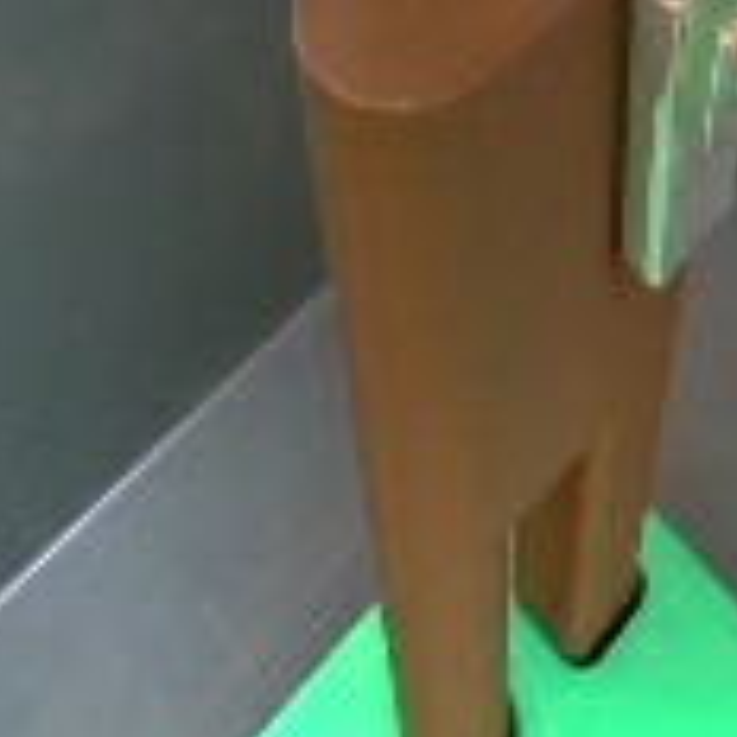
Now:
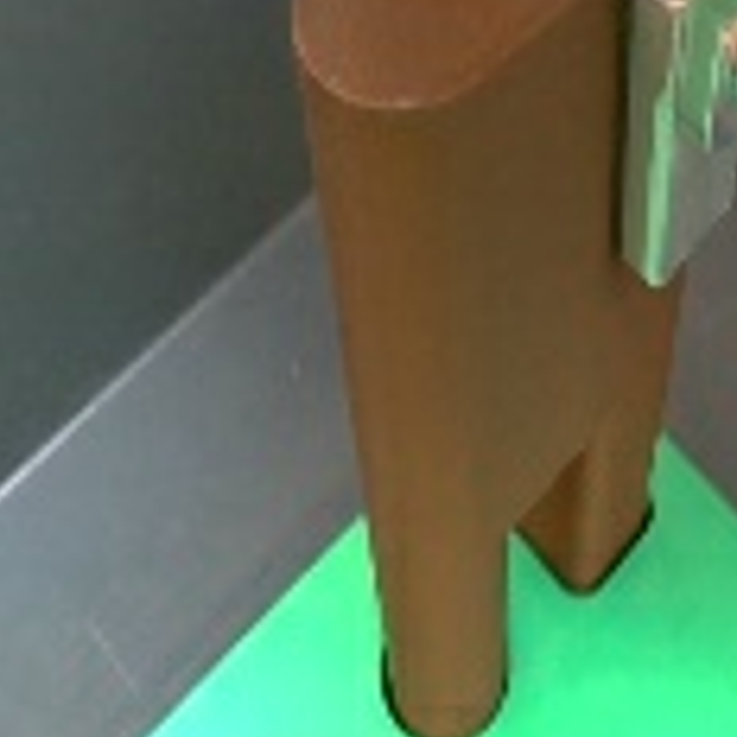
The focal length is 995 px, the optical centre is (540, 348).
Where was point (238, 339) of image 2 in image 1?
[328, 357]
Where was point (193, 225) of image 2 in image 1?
[290, 251]
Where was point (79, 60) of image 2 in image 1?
[200, 103]
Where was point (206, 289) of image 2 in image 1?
[298, 309]
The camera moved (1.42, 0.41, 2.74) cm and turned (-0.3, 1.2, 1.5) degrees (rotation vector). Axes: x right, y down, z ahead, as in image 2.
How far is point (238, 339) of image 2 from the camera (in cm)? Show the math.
In image 1: (328, 357)
Lens distortion: small
Without the rotation = (328, 357) rotated by (0.3, -1.2, -1.5) degrees = (306, 358)
Disparity in x = 306 - 238 = 68 px
Pixels from centre = 306 - 540 = -234 px
Depth = (focal length · move right - pixels from centre · move ahead) / disparity = (995 · 1.42 - (-234) · 2.74) / 68 = (1412.9 - (-641.16)) / 68 = 2054.06 / 68 = 30.2 cm
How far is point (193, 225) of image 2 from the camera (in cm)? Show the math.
In image 1: (290, 251)
Lens distortion: small, but non-square pixels can throw off triangulation
Depth by eye ≈ 29.9 cm
